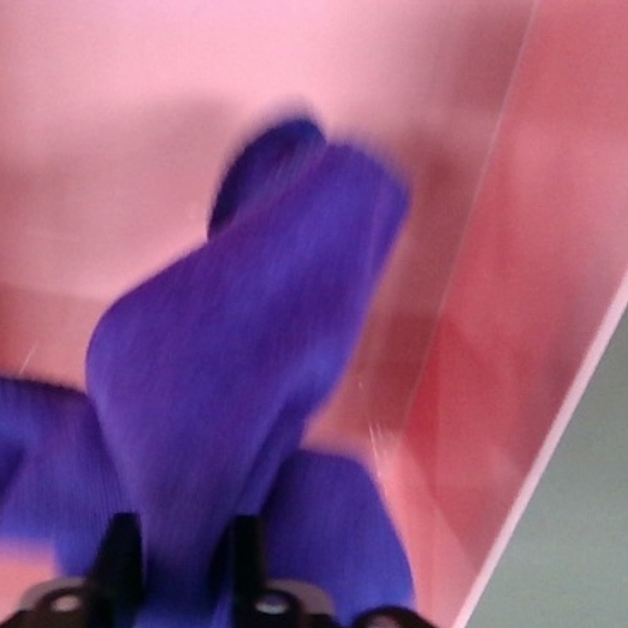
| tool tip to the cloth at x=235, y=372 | 4.7 cm |
